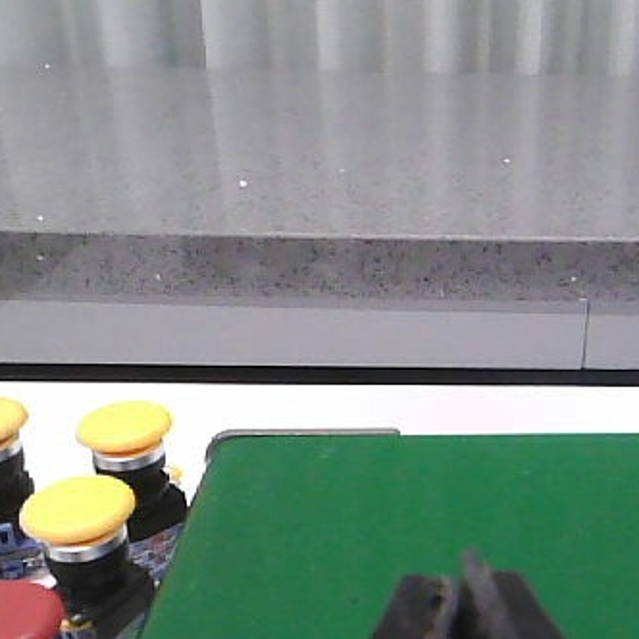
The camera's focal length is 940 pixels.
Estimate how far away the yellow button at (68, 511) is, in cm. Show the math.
Physical size ≈ 3.8 cm
Edges: (22, 511), (131, 511)
Apparent size = 131 - 22 = 109 px
Distance = focal length · physical size / apparent size = 940 · 3.8 / 109 = 32.8 cm
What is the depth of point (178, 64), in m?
1.00
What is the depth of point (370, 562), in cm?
32.2
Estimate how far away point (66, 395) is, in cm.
57.4
